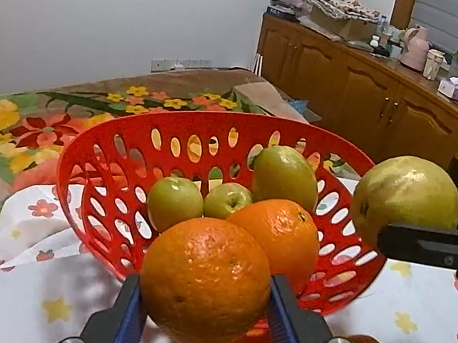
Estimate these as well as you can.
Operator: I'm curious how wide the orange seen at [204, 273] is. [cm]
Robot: 4.3 centimetres
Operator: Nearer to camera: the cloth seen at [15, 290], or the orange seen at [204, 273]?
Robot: The orange is nearer.
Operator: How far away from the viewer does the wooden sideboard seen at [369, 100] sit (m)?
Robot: Around 1.441 metres.
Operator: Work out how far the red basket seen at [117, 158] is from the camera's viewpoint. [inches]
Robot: It's 10.8 inches away.
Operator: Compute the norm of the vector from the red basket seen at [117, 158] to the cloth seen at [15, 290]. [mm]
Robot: Roughly 142 millimetres in a straight line.
